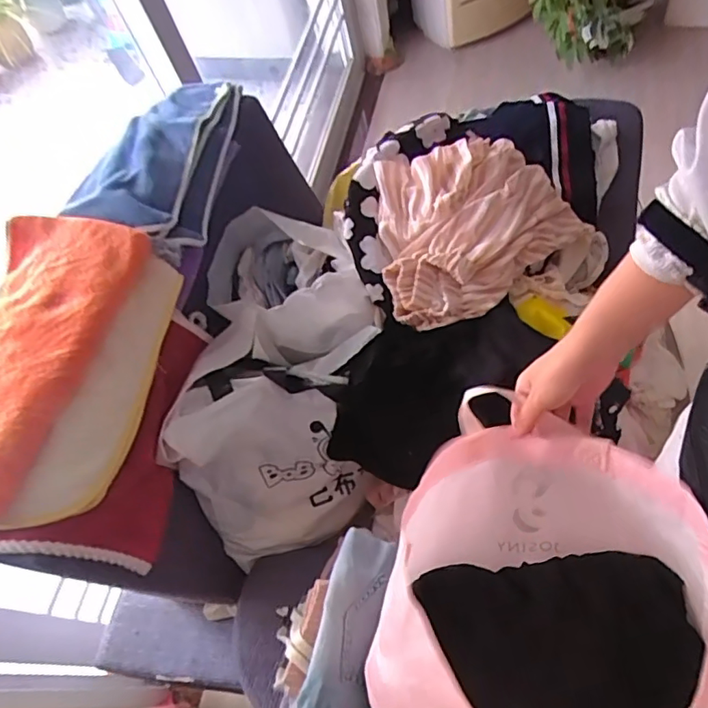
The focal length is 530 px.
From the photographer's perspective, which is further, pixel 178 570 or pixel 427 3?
pixel 427 3

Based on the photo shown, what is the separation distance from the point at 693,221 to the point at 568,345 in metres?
0.132

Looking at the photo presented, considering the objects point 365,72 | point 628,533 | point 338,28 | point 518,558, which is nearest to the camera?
point 628,533

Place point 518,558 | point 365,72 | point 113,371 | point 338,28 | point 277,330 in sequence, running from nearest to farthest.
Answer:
point 518,558, point 113,371, point 277,330, point 338,28, point 365,72

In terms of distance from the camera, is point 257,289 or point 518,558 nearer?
point 518,558

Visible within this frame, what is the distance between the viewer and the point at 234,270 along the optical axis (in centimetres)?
90.0

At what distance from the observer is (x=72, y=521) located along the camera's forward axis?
59.2 cm

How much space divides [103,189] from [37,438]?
1.096 feet

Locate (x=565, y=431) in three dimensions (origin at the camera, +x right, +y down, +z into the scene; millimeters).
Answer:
(201, 75, 472)

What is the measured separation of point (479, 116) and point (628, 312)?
0.727 meters

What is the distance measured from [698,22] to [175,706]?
8.060 ft

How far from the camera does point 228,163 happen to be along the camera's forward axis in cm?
88.9

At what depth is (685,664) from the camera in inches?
15.29

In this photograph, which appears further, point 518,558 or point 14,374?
point 14,374

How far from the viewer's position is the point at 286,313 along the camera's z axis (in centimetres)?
75.2

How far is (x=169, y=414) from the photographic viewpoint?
69.4cm

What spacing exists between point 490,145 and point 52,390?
641mm

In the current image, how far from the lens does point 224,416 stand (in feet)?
2.293

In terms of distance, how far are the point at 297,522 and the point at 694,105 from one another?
2015 millimetres

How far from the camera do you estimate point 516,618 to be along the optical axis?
1.487 feet

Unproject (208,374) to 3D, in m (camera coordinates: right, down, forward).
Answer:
(-0.181, 0.035, 0.746)

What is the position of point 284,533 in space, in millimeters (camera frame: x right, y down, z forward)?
(-94, 263, 767)

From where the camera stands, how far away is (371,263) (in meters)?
0.777
